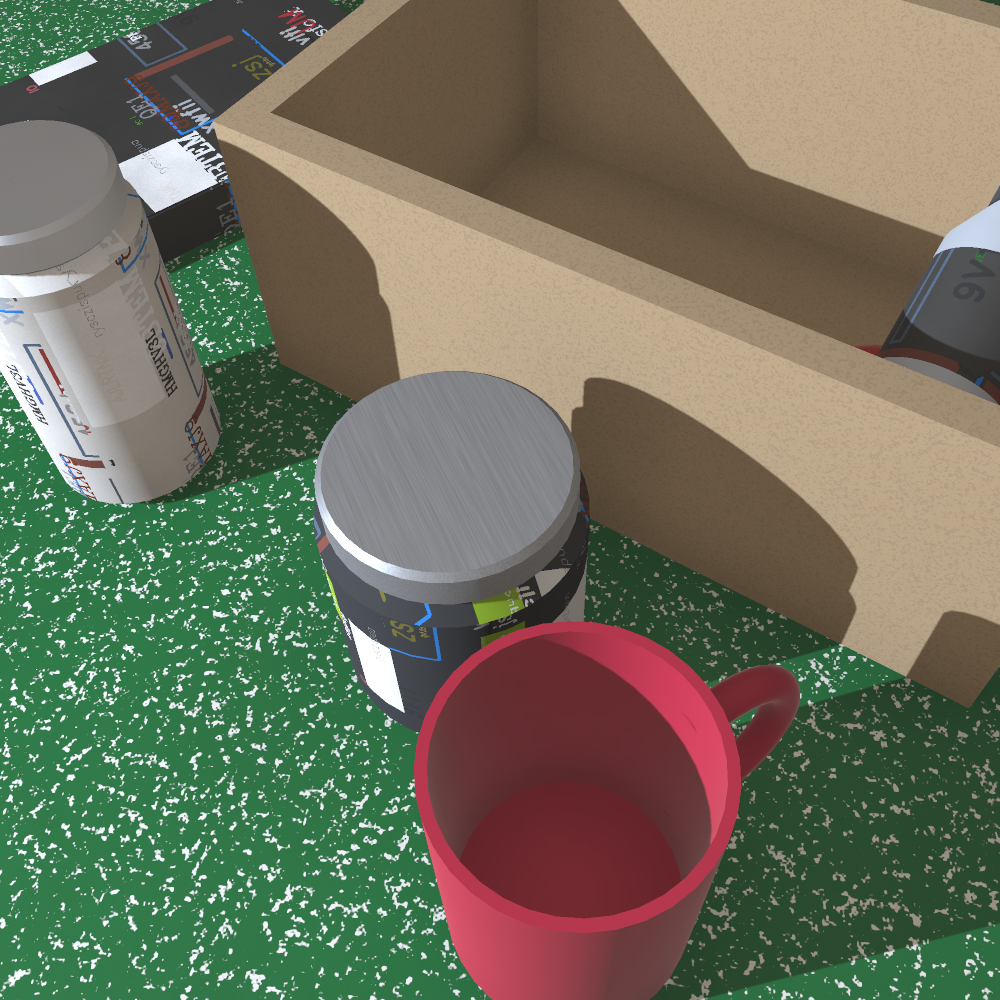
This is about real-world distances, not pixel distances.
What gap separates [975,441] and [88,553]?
1.019 feet

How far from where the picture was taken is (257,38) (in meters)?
0.57

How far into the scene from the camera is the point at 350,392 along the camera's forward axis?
17.90 inches

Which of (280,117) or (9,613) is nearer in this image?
(280,117)

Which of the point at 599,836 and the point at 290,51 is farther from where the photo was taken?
the point at 290,51

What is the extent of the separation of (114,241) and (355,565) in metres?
0.14

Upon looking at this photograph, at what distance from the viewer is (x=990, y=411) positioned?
0.29m

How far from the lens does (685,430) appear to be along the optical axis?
0.35 m

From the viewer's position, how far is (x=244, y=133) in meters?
0.37

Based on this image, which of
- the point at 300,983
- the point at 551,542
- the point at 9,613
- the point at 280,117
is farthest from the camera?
the point at 9,613

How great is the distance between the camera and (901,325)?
343 millimetres

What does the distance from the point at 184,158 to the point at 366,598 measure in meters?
0.30

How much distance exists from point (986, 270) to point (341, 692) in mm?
247

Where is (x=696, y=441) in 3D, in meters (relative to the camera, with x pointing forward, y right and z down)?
(0.350, 0.062, -0.019)

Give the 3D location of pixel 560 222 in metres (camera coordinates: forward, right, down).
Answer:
(0.515, 0.028, -0.130)

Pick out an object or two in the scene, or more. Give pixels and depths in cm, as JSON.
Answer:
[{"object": "jar", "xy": [447, 528], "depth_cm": 29.6}]

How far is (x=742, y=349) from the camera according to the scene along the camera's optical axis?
309 mm

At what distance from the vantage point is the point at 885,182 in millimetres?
461
